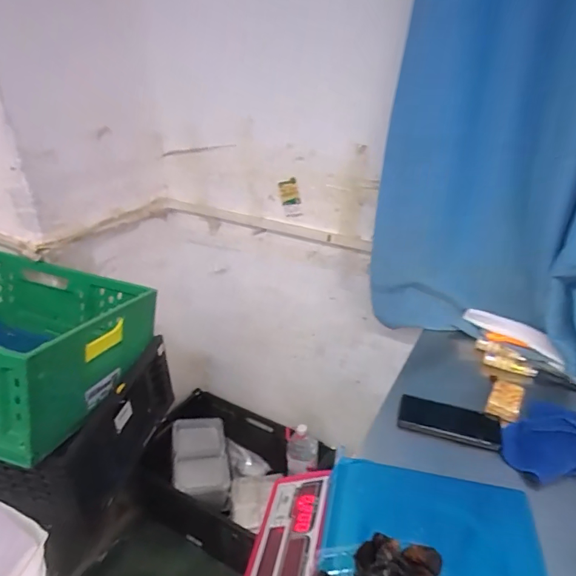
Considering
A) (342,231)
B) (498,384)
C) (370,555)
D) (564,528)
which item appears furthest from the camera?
(342,231)

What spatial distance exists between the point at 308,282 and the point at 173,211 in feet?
1.770

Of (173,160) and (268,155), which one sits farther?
(173,160)

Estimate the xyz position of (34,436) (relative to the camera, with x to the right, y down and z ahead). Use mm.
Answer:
(-444, 260, 755)

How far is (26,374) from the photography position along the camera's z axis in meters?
0.710

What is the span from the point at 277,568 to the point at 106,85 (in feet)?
4.083

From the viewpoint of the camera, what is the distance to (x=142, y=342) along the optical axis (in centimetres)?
103.9

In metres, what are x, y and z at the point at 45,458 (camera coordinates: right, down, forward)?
(-0.436, 0.306, 0.777)

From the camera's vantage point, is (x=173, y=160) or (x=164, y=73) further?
(x=173, y=160)

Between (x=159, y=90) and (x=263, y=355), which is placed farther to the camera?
(x=263, y=355)

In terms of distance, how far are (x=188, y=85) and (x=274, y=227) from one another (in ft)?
1.456

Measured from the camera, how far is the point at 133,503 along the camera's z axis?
1.324m

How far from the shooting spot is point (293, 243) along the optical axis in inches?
48.44

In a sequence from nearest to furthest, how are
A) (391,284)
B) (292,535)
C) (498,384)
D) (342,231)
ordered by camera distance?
1. (292,535)
2. (498,384)
3. (391,284)
4. (342,231)

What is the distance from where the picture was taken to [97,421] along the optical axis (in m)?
0.908

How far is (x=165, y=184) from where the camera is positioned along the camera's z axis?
4.604 ft

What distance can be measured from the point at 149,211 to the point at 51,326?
44.6 centimetres

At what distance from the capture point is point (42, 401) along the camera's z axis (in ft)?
2.469

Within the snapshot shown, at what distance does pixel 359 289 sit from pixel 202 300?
1.884 ft

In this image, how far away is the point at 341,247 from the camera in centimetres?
114.2

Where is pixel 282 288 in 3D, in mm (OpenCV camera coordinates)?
(-18, 1, 1314)

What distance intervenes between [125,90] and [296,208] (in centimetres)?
58.0

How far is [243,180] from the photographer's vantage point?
1290 millimetres
